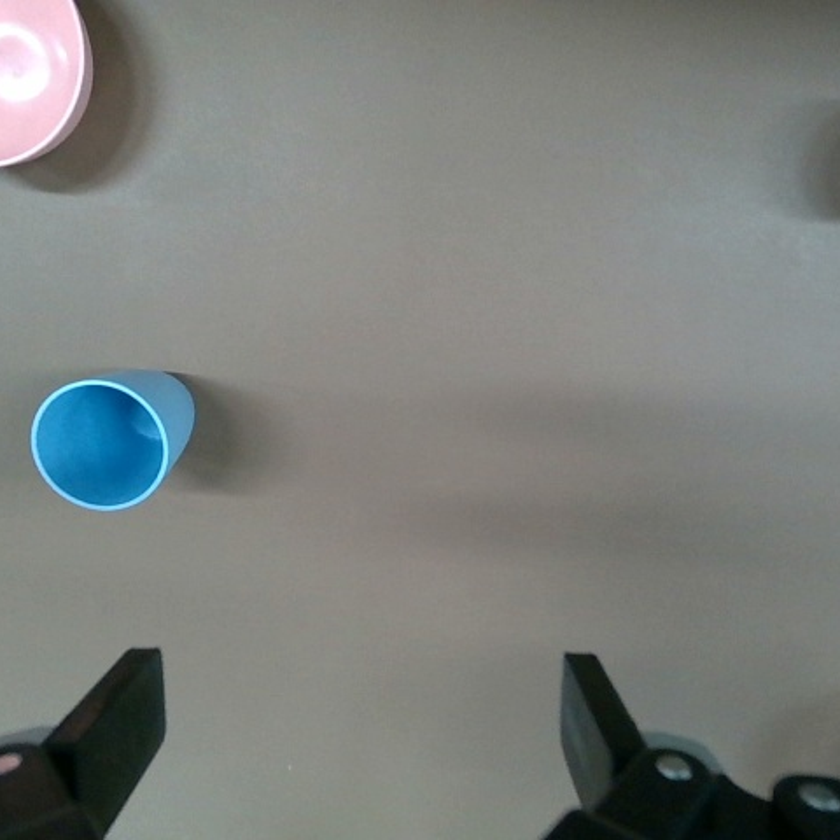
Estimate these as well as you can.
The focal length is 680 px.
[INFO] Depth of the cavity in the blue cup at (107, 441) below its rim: 103 mm
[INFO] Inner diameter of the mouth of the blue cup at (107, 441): 72 mm
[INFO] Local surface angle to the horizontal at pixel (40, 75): 9°
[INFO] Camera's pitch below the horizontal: 76°
